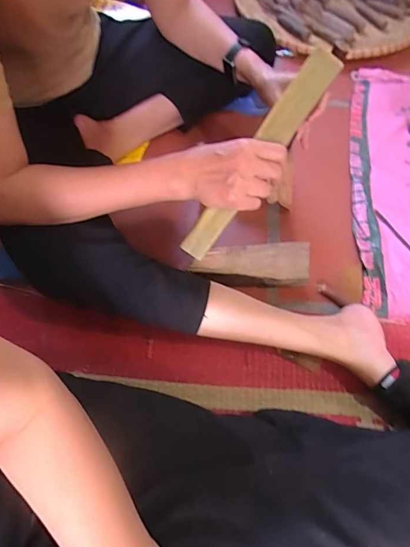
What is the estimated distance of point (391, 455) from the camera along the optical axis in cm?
35.4

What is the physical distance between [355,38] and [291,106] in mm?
637

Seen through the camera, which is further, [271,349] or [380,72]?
[380,72]

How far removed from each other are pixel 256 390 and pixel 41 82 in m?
0.57

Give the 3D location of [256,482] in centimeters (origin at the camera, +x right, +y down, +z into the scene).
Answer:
(4.9, 19.8, 32.1)

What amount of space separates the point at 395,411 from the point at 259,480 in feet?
0.80

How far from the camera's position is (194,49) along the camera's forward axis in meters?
0.69

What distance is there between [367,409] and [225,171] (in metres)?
0.39

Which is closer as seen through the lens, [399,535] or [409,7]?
[399,535]

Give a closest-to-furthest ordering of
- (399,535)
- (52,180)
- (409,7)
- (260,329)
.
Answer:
(399,535) → (52,180) → (260,329) → (409,7)

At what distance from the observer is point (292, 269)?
566 millimetres

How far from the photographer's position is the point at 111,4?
0.87 metres

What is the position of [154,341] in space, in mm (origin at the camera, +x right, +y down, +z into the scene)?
(-77, 108, 550)

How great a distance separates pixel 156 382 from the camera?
519 millimetres

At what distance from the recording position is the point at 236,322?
0.49 meters

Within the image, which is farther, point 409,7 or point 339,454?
point 409,7

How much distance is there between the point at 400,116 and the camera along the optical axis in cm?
78.6

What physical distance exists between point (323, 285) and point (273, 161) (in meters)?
0.24

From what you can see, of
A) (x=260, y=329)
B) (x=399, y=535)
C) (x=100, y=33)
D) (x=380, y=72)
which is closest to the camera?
(x=399, y=535)

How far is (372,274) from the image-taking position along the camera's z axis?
1.963 feet

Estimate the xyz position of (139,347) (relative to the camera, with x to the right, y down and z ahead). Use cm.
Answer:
(-9.9, 11.6, 54.4)

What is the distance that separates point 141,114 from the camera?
70.9 centimetres

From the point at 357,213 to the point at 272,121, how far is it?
0.985ft
